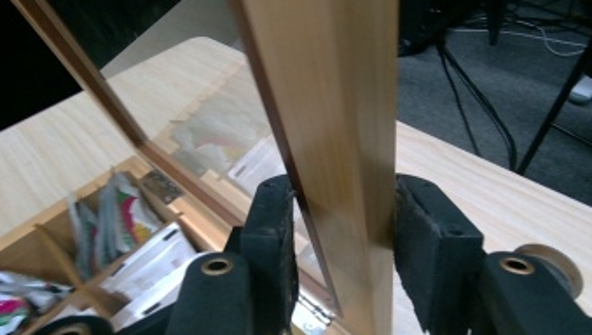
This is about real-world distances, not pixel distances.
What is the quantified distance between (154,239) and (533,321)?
0.22 metres

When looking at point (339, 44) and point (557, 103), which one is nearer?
point (339, 44)

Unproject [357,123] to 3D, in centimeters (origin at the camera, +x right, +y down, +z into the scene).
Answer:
(1.1, -0.8, 6.8)

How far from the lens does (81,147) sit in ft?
1.43

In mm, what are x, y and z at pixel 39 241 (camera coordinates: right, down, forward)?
(-173, 50, 260)

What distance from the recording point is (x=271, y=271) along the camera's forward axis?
0.07m

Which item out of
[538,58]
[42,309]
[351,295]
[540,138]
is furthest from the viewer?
[538,58]

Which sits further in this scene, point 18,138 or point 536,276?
point 18,138

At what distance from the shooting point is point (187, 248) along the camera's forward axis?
251 mm

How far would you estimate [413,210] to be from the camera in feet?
0.28

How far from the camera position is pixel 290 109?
0.249ft

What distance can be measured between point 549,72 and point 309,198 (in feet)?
5.89

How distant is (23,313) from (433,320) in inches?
9.07

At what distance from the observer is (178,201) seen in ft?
0.85

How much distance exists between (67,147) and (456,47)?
66.79 inches

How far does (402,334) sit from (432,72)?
1.51 m

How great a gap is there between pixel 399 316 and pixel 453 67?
1548 millimetres

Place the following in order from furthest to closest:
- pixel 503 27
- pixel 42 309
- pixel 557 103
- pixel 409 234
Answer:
pixel 503 27 > pixel 557 103 > pixel 42 309 > pixel 409 234

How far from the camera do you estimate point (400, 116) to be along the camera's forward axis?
1.41 m

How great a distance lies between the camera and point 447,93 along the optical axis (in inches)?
58.01

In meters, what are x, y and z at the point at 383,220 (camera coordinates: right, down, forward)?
(0.021, 0.013, 0.092)

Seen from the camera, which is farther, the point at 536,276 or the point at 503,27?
the point at 503,27

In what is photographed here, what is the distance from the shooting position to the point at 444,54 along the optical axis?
5.415ft
